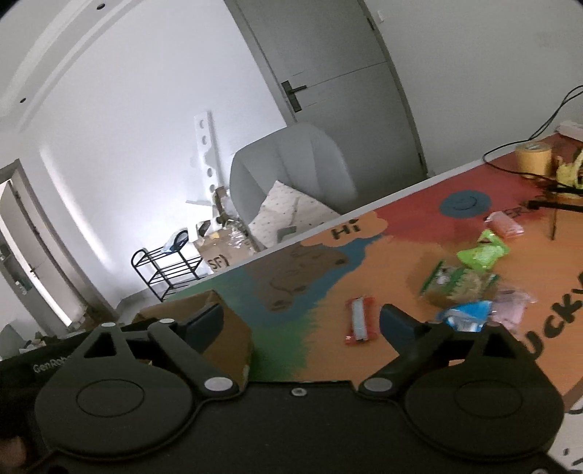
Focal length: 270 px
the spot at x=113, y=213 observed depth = 200 cm
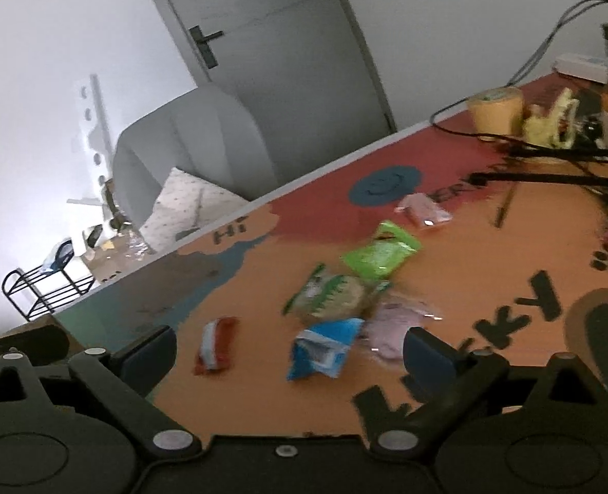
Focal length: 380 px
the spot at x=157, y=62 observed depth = 164 cm
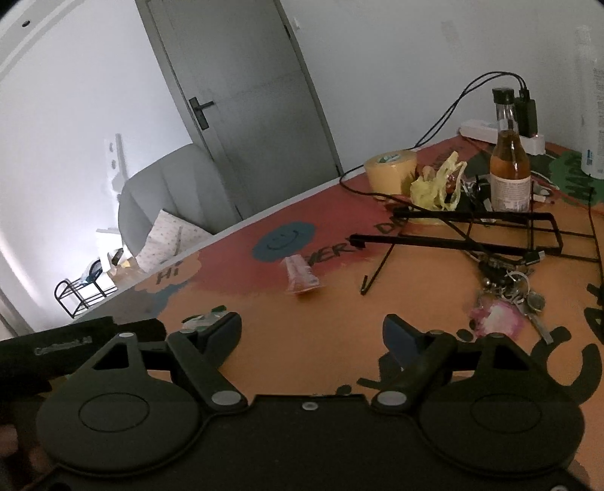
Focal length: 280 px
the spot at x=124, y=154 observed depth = 151 cm
